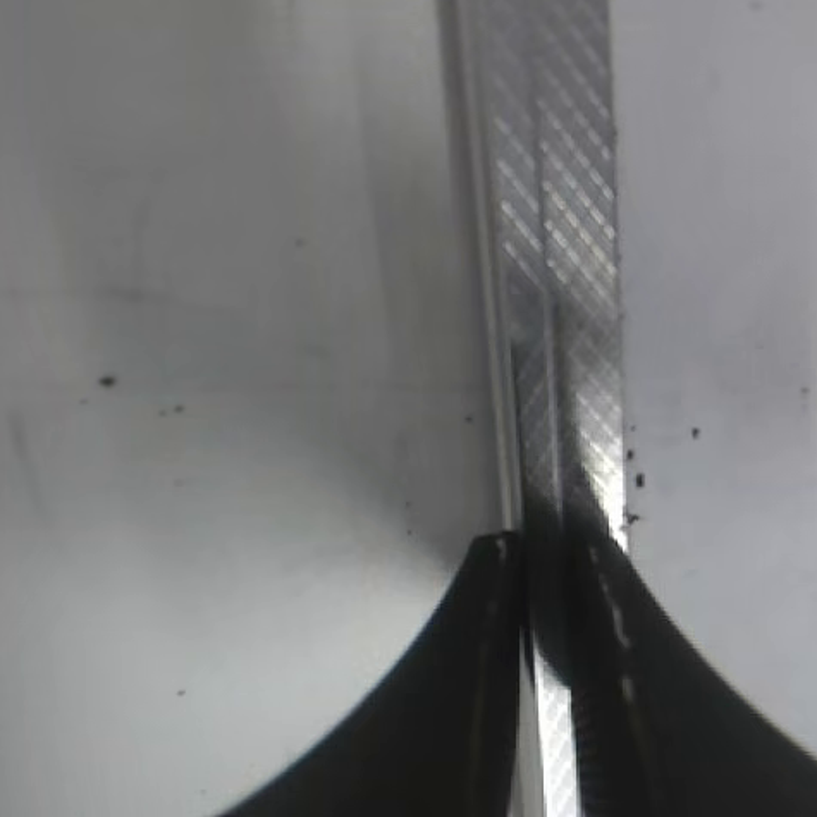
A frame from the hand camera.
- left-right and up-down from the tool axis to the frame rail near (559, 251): right: 0.3 centimetres, up: 4.9 centimetres
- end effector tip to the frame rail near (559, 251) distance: 4.9 centimetres
